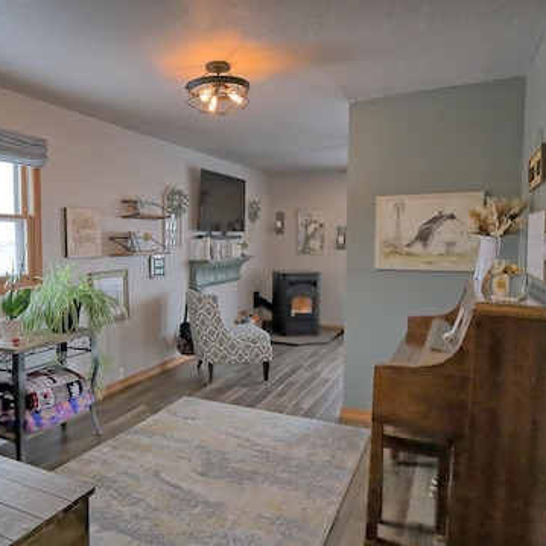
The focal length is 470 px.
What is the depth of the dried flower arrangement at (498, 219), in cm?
220.9
